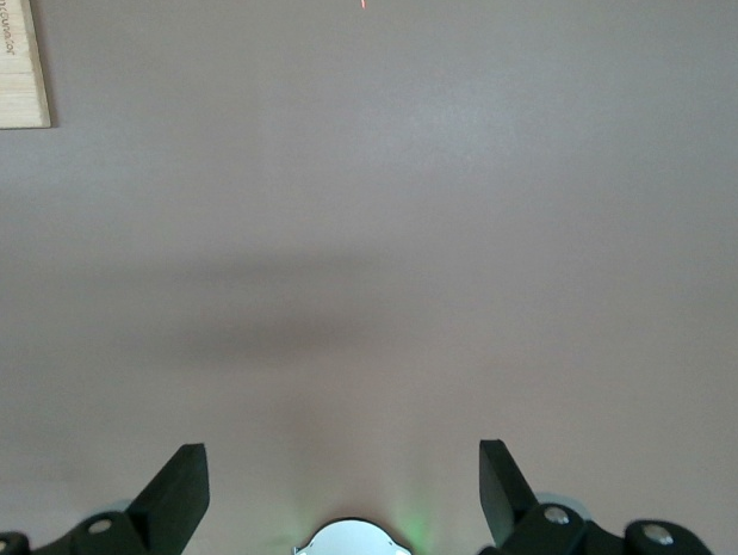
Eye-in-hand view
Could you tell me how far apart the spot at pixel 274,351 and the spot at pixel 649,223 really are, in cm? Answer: 54.7 centimeters.
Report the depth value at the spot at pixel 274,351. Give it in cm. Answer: 66.9 centimeters.
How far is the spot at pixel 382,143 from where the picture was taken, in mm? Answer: 601 millimeters.
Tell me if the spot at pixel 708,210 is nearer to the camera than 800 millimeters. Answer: Yes.
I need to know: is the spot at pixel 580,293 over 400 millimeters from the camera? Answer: Yes.
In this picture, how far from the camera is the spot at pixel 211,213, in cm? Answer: 62.8 centimeters.
